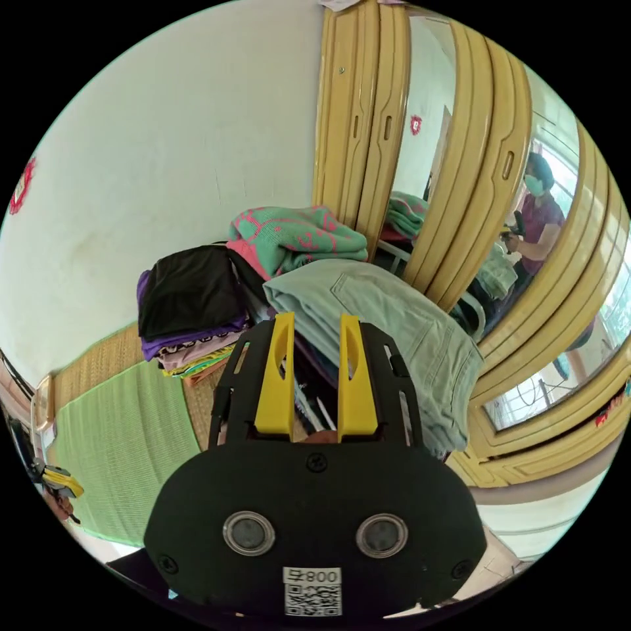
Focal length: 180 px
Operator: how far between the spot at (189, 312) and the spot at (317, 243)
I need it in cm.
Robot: Close to 47.8 centimetres.
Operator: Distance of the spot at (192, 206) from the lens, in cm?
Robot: 70.1 centimetres or so.
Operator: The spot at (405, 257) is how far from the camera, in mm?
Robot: Somewhere near 691 millimetres.
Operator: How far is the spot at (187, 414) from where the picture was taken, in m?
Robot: Roughly 0.581 metres.
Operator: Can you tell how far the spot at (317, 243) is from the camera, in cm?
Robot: 54.6 centimetres or so.
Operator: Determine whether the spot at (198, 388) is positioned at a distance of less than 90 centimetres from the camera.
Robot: yes
